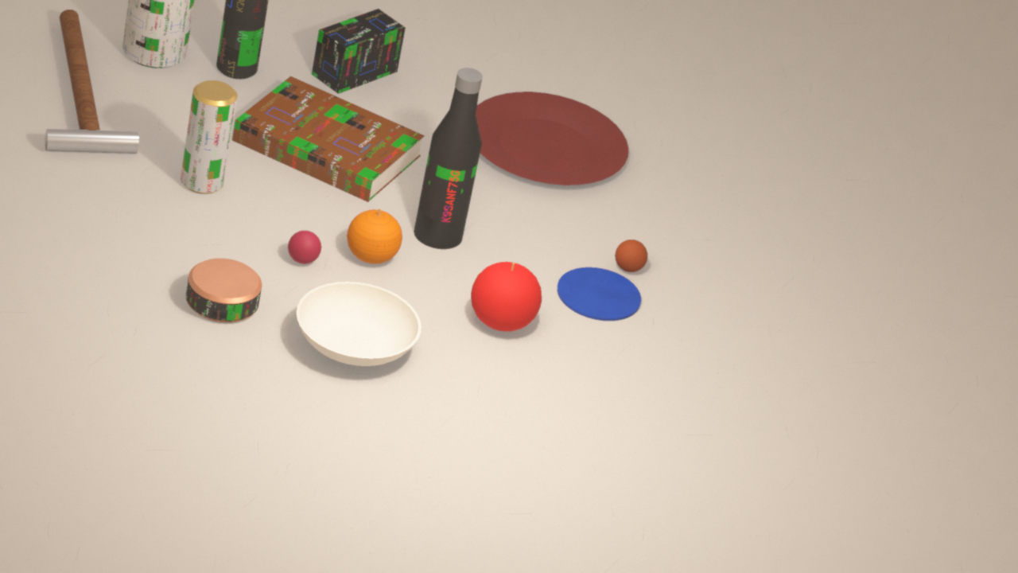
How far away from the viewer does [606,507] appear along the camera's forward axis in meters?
3.73

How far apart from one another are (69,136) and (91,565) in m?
0.75

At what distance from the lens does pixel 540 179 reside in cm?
420.6

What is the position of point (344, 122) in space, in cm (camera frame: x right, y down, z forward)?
(-20.4, -20.4, 420.4)

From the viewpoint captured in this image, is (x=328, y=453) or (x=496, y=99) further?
(x=496, y=99)

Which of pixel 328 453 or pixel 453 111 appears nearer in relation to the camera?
pixel 328 453

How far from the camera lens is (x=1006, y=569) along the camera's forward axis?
3.77 m

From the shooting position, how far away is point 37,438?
11.990 ft

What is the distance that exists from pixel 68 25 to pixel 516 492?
970 millimetres

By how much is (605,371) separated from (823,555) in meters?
0.37

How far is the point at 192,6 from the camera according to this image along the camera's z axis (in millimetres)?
4258

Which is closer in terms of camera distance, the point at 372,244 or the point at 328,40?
the point at 372,244

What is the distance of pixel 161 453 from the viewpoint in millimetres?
3672

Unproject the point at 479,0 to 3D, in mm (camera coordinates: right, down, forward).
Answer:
(-39, -384, 4558)

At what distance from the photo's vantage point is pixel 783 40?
4611mm

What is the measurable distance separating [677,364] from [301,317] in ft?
1.47

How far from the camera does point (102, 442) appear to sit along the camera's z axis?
3.67m

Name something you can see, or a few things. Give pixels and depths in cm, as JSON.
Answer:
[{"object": "hammer", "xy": [84, 103], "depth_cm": 414.6}, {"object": "plate", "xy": [549, 138], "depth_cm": 430.4}]
